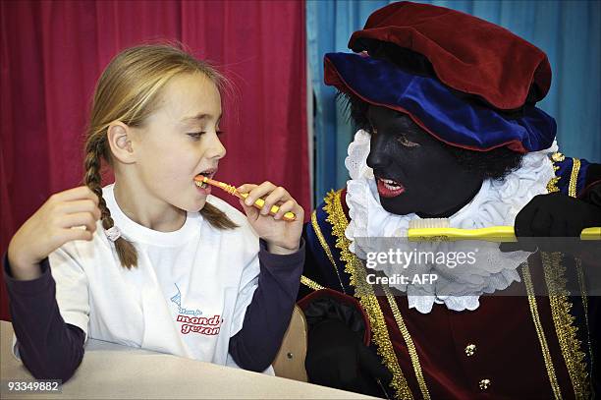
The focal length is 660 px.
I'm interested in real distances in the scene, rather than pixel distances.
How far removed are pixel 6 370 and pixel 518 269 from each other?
0.91 meters

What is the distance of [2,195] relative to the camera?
2.42 metres

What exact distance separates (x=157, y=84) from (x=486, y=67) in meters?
0.58

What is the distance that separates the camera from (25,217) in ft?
8.08

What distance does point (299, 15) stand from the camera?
6.57 ft

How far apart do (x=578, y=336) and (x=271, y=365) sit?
586mm

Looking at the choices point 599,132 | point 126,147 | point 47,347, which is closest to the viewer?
point 47,347

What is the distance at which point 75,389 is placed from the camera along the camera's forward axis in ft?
2.97

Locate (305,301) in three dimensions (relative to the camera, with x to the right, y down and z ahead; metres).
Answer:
(0.01, 0.20, 1.33)

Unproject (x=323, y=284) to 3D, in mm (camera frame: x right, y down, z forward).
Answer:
(49, 181, 1420)

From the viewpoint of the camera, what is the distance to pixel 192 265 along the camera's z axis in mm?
1267

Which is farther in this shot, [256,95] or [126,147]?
[256,95]

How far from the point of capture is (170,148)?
3.96 feet

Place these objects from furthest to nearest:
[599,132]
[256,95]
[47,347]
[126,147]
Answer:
[256,95]
[599,132]
[126,147]
[47,347]

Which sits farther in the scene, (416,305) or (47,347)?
(416,305)

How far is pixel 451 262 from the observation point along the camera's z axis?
49.3 inches

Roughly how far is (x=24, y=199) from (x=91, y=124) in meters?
1.34

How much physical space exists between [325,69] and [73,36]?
4.47ft

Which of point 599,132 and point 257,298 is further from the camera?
point 599,132

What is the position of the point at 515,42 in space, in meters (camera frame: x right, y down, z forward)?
(0.38, -0.28, 1.19)

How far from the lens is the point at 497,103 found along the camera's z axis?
111cm

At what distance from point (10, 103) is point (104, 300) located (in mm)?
1526

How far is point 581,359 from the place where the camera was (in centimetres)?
126
